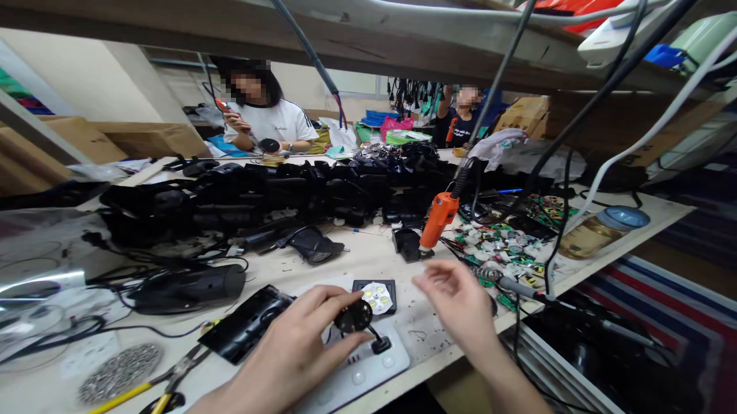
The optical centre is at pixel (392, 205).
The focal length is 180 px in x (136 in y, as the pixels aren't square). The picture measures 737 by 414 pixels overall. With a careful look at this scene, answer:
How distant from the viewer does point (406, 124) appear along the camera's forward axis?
7.332ft

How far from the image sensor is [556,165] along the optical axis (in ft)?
2.791

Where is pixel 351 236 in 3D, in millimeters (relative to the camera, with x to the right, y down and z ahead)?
(-113, 113, 505)

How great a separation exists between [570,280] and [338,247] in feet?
1.788

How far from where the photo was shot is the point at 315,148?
1.722m

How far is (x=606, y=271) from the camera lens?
98.3 cm

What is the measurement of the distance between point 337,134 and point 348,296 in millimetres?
2955

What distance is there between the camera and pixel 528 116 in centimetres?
123.5

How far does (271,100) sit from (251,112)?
5.03 inches

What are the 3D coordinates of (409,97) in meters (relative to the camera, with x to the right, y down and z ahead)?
(0.078, -0.627, 0.800)

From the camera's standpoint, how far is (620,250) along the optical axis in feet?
1.798

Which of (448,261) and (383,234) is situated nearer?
(448,261)

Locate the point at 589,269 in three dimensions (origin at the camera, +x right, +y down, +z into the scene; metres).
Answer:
(0.504, 0.217, 0.466)

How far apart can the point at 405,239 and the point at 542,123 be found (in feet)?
4.740

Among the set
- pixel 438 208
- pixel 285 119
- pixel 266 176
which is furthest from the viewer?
pixel 285 119

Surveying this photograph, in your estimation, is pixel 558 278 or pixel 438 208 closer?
pixel 438 208

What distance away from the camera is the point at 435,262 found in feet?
0.831

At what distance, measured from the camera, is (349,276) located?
39.1 centimetres

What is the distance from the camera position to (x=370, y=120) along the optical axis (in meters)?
2.629

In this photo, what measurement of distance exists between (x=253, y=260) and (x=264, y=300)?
14.2 centimetres

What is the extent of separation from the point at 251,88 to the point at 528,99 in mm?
1644

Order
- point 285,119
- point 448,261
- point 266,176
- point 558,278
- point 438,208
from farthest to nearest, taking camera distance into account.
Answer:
point 285,119
point 266,176
point 558,278
point 438,208
point 448,261
